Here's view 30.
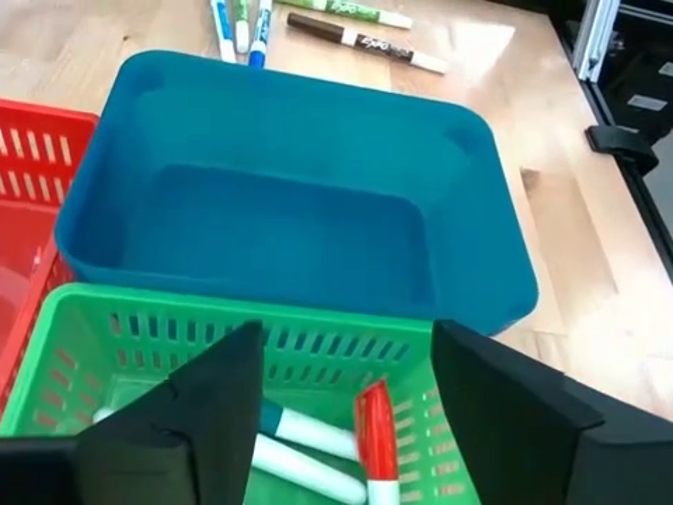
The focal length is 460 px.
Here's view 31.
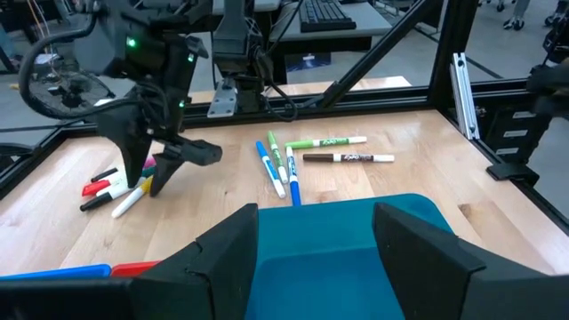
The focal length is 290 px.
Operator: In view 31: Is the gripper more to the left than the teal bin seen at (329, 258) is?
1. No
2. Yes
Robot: 2
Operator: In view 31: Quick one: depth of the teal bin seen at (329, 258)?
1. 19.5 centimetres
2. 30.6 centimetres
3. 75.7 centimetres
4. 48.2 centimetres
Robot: 2
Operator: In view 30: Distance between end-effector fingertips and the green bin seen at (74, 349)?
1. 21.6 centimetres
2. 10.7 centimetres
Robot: 2
